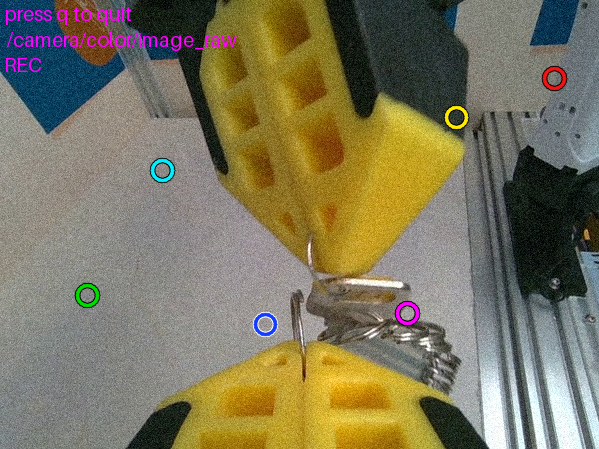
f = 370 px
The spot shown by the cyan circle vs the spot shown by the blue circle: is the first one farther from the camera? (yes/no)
Yes.
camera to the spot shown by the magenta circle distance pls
In camera coordinates, the spot shown by the magenta circle has a depth of 45.1 cm.
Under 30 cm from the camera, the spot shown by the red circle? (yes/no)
No.
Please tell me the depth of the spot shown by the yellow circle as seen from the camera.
Along the camera's viewing axis, the spot shown by the yellow circle is 8.3 cm out.
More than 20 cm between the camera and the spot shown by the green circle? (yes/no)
Yes.
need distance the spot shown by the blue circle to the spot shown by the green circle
The segment joining the spot shown by the blue circle and the spot shown by the green circle has a length of 28.2 cm.
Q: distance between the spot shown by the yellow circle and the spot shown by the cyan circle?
In the real scene, the spot shown by the yellow circle and the spot shown by the cyan circle are separated by 72.7 cm, point to point.
